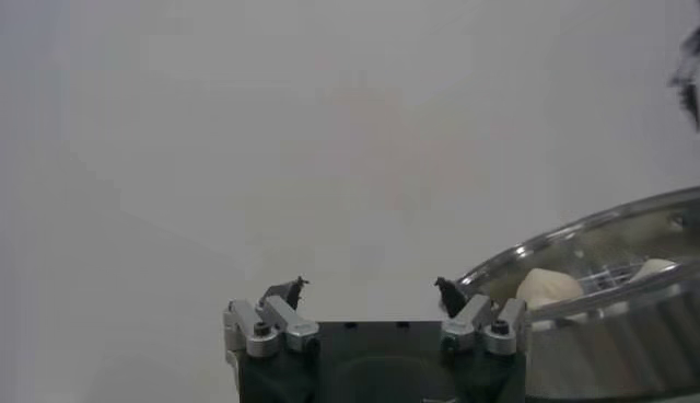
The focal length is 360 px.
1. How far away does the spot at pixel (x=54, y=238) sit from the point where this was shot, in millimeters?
Close to 635 mm.
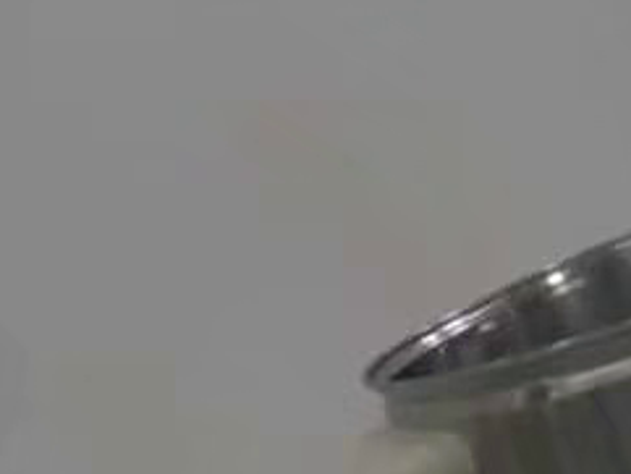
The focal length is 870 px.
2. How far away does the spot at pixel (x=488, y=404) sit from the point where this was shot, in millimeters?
Close to 304 mm.
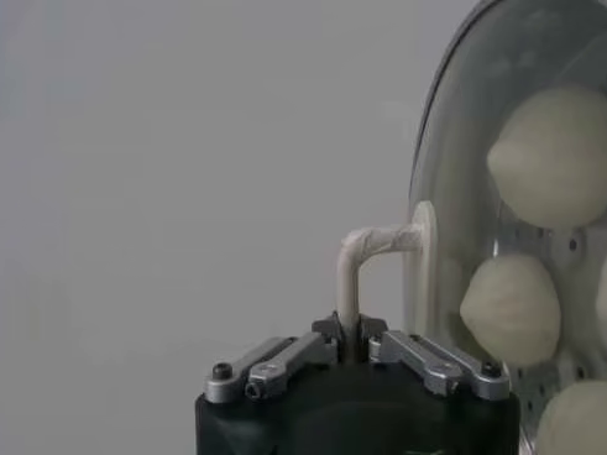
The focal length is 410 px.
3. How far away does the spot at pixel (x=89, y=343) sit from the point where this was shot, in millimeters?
Close to 497 mm.
